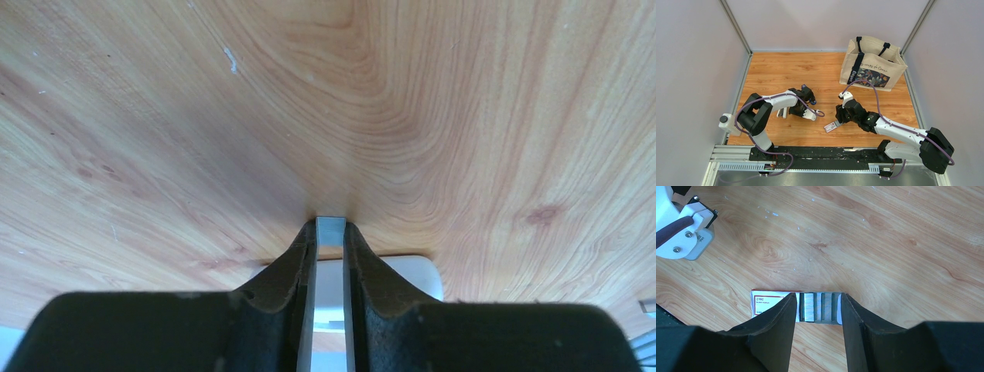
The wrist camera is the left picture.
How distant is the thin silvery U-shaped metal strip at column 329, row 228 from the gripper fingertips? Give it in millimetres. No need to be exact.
3 millimetres.

